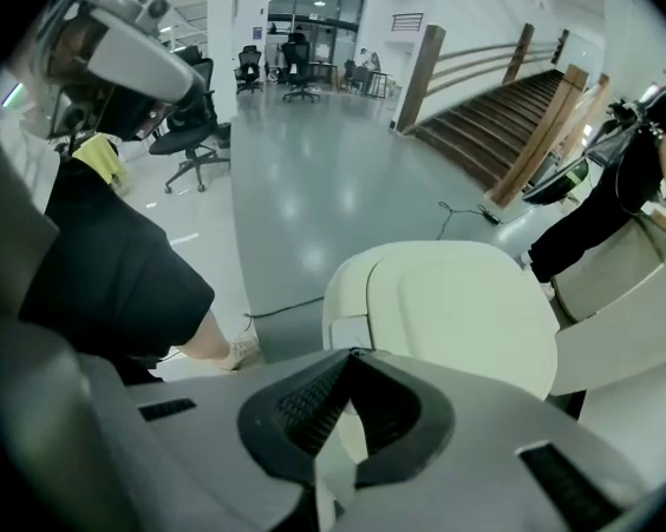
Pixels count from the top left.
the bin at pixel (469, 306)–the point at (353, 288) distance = 4.5 in.
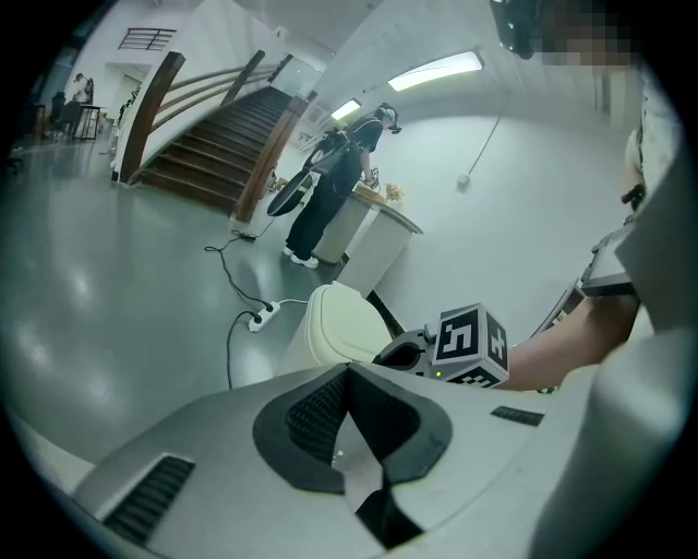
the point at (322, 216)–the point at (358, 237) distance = 32.4 in.
